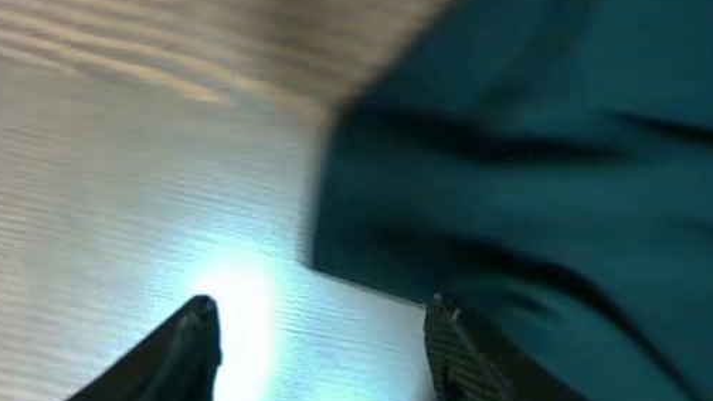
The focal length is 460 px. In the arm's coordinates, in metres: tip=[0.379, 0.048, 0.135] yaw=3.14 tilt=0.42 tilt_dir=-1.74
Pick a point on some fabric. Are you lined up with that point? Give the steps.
Fabric: at (549, 170)
Going straight down, the gripper lands at: (299, 207)
Offset right in the image: about 0.137 m
Offset up in the image: about 0.020 m
Image right, in the arm's axes = (cos(yaw), sin(yaw)) = (cos(3.14), sin(3.14)) = (-1.000, 0.002)
Image up, in the arm's axes = (-sin(yaw), cos(yaw)) = (-0.002, -1.000)
Move = offset right * image right + offset up * image up = 0.137 * (-1.000, 0.002) + 0.020 * (-0.002, -1.000) = (-0.137, -0.020) m
New position = tip + move = (0.379, 0.048) + (-0.137, -0.020) = (0.242, 0.028) m
Length of the move = sqrt((-0.137)^2 + (-0.020)^2) = 0.138 m
Lined up (within 0.02 m)? 0.138 >= 0.02, so no
